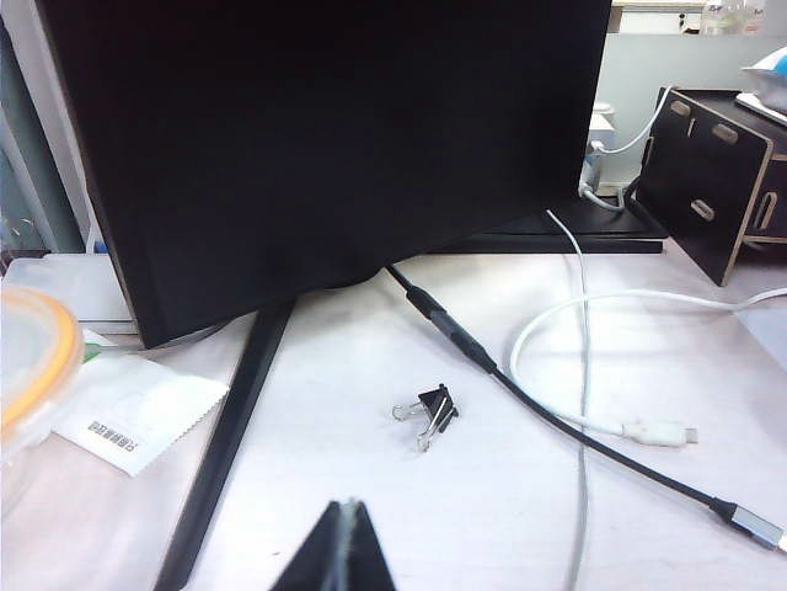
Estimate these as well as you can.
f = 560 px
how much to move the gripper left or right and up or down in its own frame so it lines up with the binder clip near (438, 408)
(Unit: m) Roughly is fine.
Right by 0.03 m / down by 0.12 m

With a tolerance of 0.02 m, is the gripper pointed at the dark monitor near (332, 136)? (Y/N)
N

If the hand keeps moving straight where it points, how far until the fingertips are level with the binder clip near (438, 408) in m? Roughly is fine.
About 0.18 m

